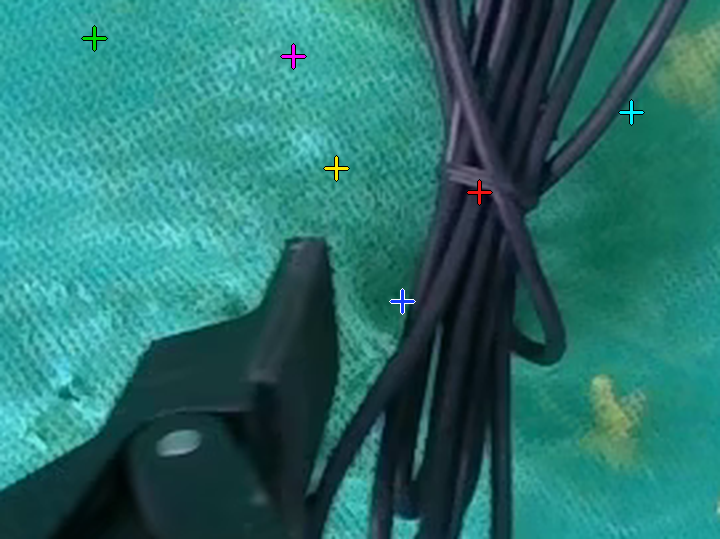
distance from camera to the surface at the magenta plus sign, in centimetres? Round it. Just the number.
16
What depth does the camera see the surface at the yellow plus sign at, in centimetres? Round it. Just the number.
17
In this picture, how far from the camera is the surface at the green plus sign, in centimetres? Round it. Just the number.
16
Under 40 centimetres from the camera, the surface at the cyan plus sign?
Yes.
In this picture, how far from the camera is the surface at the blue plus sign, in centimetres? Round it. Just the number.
17
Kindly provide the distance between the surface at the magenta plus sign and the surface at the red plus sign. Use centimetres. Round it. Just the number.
3
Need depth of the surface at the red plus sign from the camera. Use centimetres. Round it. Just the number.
16
